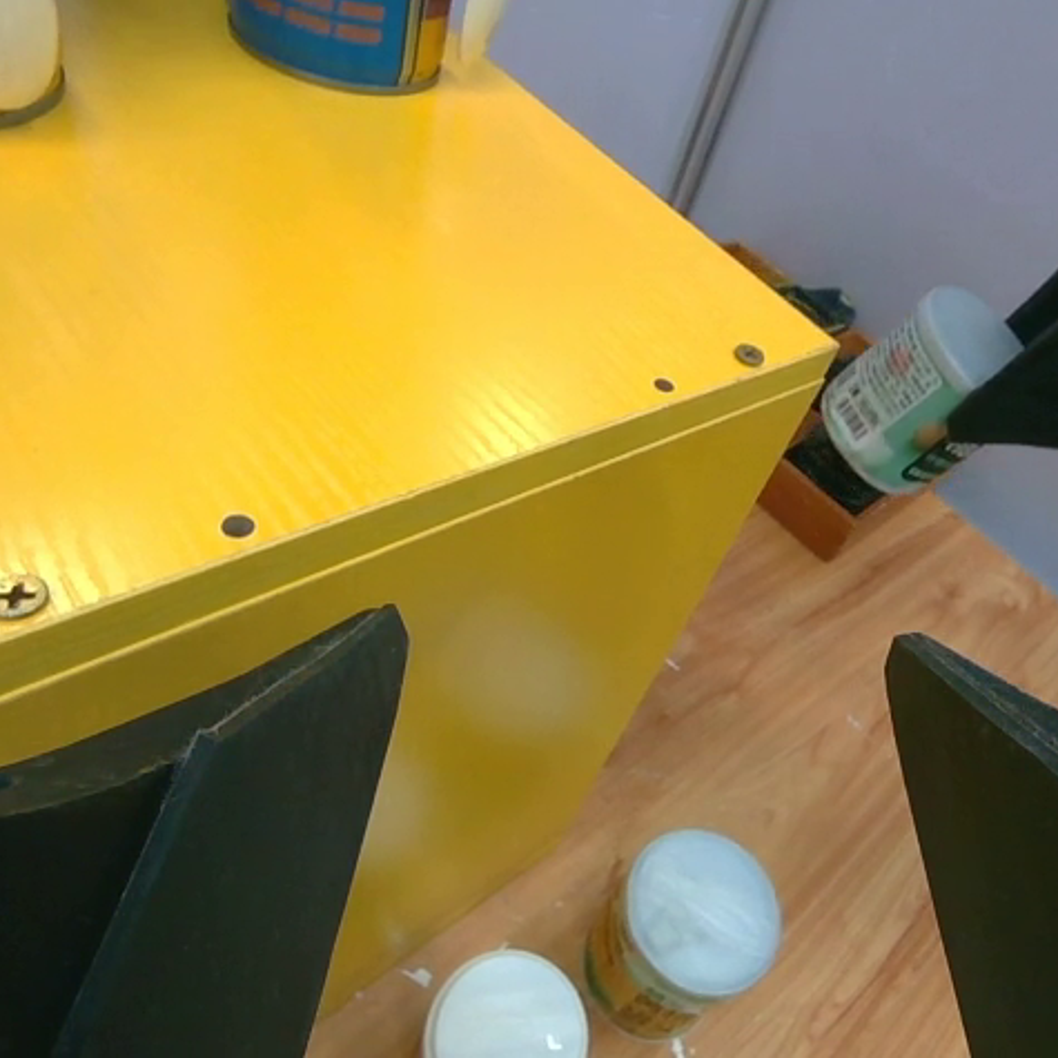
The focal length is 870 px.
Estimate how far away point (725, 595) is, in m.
0.659
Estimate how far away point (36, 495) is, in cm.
13.4
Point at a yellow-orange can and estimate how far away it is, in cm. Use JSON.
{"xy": [25, 38], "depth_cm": 18.1}
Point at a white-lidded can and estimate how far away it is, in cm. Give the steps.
Location: (887, 406)
Edges: (849, 464), (1004, 323)
Size in the image = sqrt((1004 - 849)^2 + (464 - 323)^2) = 210 px
Real size ≈ 9.3 cm
Distance = focal length * real size / size in the image = 870 * 9.3 / 210 = 38.5 cm
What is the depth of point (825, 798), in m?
0.565
